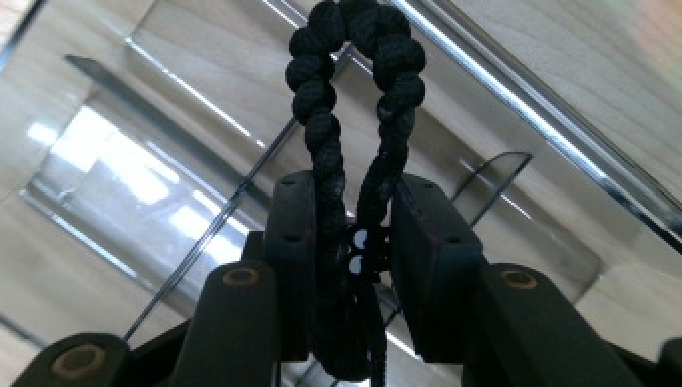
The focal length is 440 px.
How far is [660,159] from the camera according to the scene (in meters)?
0.158

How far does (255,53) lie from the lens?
140mm

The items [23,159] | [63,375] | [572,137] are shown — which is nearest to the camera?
[63,375]

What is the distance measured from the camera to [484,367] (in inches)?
2.80

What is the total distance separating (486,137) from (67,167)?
0.469 feet

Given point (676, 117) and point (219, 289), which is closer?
point (219, 289)

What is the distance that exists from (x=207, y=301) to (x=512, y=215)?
121mm

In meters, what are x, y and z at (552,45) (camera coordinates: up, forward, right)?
(0.049, 0.148, 0.070)

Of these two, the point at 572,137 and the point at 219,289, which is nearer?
the point at 219,289

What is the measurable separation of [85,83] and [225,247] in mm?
72

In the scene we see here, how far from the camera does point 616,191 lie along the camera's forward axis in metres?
0.111

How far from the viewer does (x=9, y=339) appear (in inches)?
5.96

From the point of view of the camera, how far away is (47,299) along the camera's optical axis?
15.0 cm

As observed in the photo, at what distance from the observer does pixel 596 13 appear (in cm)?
14.7

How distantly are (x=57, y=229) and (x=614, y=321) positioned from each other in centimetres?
20.4

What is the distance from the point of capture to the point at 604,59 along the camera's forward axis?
15.0 cm

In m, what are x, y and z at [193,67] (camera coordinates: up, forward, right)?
(0.041, 0.140, -0.048)

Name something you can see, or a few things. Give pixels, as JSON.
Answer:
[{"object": "black braided cord bracelet", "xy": [350, 65]}]
